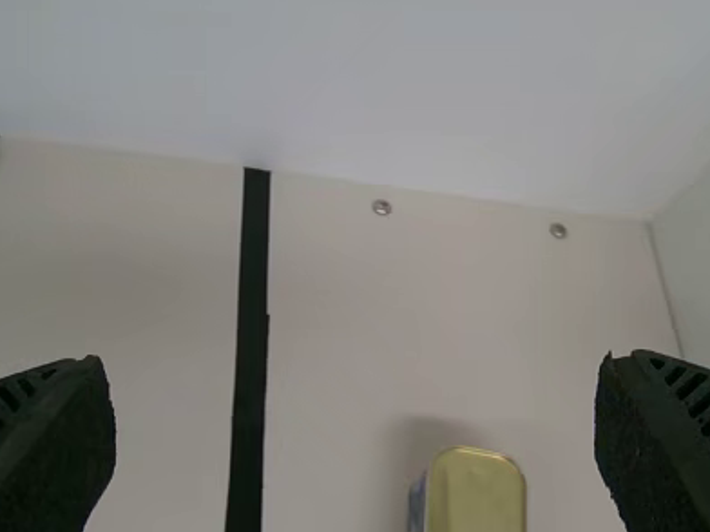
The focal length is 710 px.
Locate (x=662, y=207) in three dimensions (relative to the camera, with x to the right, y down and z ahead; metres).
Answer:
(0.244, -0.047, 0.555)

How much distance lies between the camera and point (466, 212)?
533 millimetres

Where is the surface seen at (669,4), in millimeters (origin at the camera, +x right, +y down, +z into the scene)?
(178, -148, 402)

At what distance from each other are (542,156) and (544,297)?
0.10 meters

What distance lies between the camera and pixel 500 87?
45.4cm

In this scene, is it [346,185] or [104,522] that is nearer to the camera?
[104,522]

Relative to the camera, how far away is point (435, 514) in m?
0.36

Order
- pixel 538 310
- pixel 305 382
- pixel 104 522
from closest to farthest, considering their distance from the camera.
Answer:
pixel 104 522, pixel 305 382, pixel 538 310

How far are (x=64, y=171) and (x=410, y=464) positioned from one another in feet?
0.94

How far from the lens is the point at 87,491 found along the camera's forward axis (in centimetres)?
10.6

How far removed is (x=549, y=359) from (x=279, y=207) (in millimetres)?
213

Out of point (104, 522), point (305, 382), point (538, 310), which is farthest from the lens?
point (538, 310)

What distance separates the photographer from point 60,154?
1.577 feet

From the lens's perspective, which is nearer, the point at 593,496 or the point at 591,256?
the point at 593,496

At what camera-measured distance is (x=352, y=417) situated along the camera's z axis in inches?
16.76

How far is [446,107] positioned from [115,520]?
0.31 m

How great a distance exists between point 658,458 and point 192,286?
389 mm

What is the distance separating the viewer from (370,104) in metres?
0.46

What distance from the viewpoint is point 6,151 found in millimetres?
473

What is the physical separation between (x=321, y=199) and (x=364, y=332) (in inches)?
4.14

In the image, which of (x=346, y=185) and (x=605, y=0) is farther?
(x=346, y=185)

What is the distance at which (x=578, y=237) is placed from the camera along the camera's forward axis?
0.55 metres

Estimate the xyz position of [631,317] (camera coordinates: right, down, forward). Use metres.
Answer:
(0.206, 0.038, 0.517)
